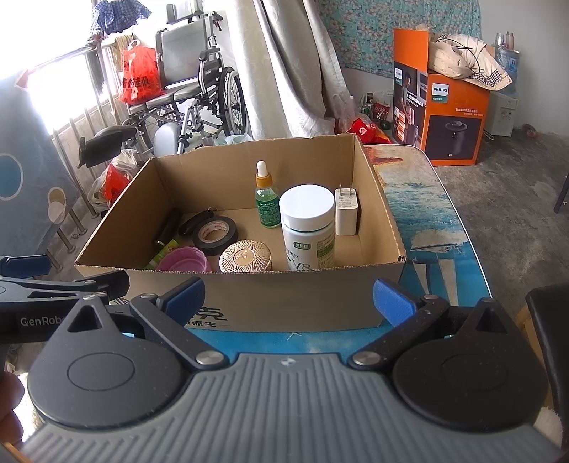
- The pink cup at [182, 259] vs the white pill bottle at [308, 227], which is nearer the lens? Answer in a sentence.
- That's the white pill bottle.
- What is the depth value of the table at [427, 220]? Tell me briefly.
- Maybe 36.8 cm.
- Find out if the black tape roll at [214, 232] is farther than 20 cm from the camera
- yes
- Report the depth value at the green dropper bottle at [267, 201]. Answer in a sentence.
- It's 36.2 cm away.
